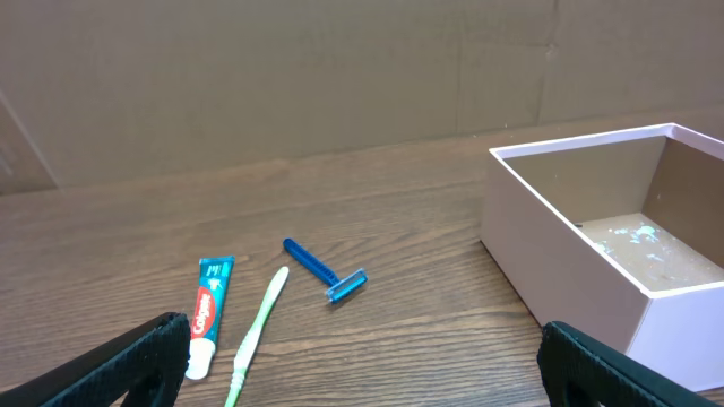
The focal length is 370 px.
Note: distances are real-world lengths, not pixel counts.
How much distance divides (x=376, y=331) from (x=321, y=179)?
285 millimetres

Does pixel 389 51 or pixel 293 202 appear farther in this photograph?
pixel 389 51

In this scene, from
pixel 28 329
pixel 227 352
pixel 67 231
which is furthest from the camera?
pixel 67 231

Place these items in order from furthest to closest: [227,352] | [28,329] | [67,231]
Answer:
[67,231], [28,329], [227,352]

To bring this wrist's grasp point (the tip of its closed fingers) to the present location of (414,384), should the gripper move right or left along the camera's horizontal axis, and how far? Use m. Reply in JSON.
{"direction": "right", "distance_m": 0.037}

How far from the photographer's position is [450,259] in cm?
36.4

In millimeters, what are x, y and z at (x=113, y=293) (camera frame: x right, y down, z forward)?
(-250, 89, 366)

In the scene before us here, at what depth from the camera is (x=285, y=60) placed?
52.9cm

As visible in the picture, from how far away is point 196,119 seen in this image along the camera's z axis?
1.826ft

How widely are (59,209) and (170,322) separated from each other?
0.597m

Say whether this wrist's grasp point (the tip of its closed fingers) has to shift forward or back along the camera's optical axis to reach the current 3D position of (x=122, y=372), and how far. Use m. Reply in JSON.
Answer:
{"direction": "back", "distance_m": 0.025}

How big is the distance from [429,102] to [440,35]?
9.9 cm

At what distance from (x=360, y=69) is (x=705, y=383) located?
19.65 inches

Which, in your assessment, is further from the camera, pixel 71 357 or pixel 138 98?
pixel 138 98

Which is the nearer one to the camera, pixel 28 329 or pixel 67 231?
pixel 28 329

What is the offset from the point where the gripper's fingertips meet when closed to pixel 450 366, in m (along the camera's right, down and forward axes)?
(0.065, 0.084, 0.170)

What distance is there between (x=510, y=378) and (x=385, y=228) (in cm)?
20.4

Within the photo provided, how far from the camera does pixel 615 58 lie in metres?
0.588

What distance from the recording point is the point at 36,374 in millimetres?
292

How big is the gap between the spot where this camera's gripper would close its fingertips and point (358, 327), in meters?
0.219

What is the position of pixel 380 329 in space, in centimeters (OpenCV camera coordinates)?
(1.5, 10.2, 29.9)

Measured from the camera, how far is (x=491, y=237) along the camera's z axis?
1.178 feet

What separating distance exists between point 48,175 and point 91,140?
0.329 ft

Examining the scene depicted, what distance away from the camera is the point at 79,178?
0.582m

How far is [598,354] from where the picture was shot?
0.073m

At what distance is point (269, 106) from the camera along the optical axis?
56.1 cm

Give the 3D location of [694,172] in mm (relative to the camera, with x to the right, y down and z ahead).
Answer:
(303, -30, 332)
